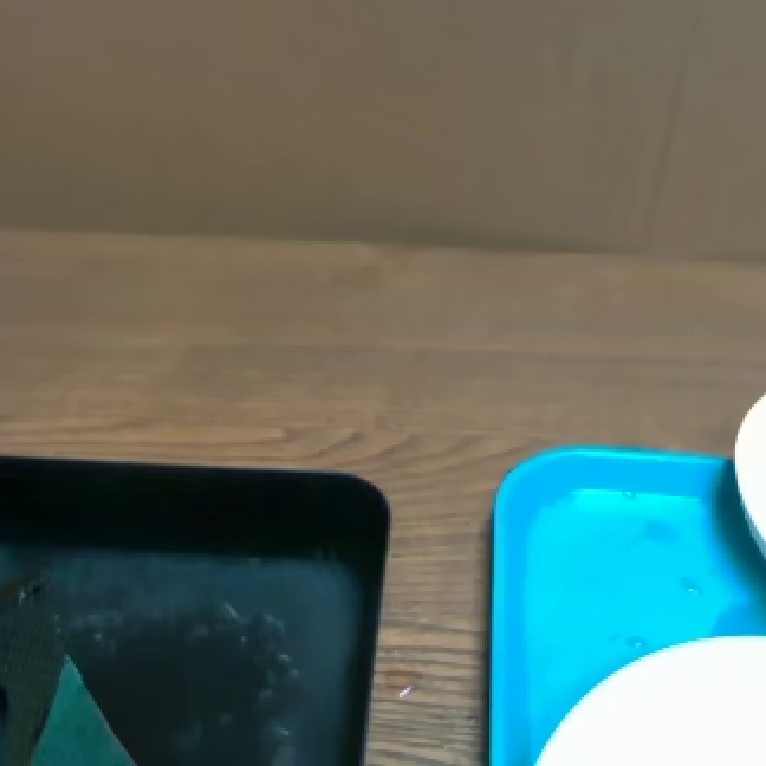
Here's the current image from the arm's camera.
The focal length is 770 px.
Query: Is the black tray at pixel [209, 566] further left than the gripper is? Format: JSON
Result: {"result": true}
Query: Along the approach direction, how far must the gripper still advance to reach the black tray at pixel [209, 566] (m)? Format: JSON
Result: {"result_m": 0.173}
